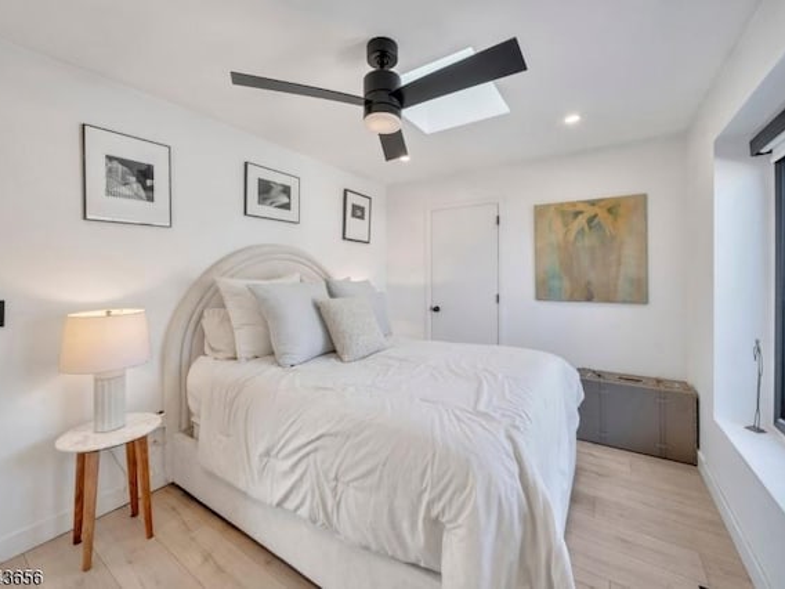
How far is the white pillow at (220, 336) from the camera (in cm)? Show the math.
Endpoints: (215, 307), (221, 359)
True size ≈ 31.8 cm
Size in pixels = √((221 - 215)² + (359 - 307)²) = 52 px
Focal length ≈ 340 px
Depth = focal length × true size / size in pixels = 340 × 31.8 / 52 = 207.9 cm
